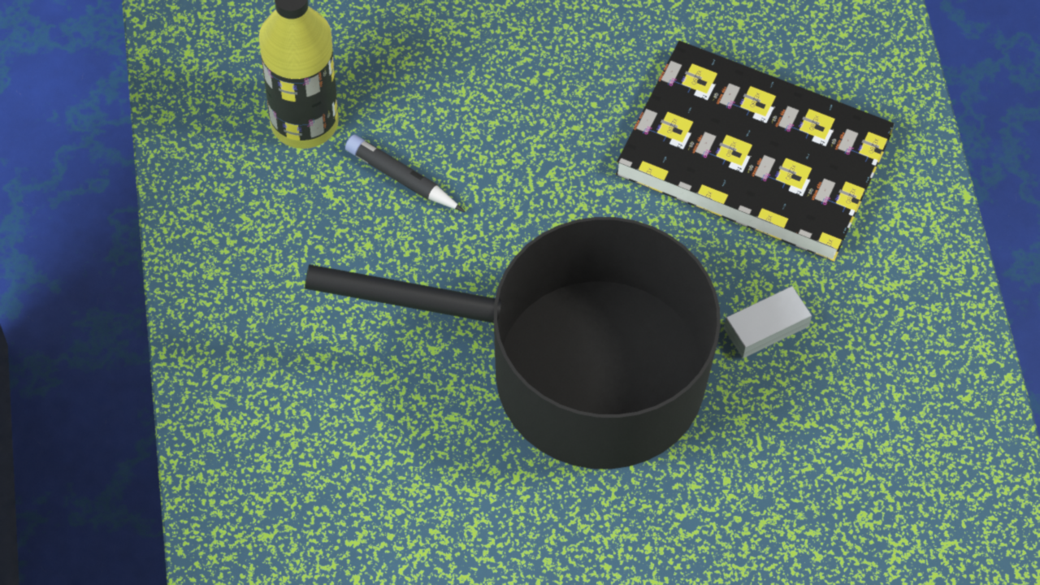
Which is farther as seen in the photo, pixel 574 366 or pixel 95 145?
pixel 95 145

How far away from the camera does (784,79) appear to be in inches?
95.73

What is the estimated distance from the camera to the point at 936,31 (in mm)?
3345

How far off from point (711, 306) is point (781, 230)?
0.168 meters

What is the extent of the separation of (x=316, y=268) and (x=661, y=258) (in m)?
0.320

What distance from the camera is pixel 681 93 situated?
239.2 cm

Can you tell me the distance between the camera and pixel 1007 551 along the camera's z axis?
219.9 centimetres

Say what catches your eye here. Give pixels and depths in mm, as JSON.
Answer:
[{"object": "pot", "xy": [585, 336], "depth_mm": 2288}, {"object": "book", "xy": [755, 149], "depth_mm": 2363}]

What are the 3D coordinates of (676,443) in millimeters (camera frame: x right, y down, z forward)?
(142, 137, 2243)

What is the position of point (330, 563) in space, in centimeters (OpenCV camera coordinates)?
(-16.8, 23.9, 218.1)

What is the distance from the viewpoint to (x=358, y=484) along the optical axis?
2.217 metres

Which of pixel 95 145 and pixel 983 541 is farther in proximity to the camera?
pixel 95 145

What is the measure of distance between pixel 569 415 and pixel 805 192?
36.7 centimetres

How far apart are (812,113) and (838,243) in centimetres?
14.5

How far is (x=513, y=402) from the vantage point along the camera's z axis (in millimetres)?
2201

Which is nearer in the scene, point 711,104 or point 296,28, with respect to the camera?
point 296,28

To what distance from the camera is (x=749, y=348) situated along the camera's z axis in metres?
2.271

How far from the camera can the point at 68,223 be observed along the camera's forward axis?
10.426ft
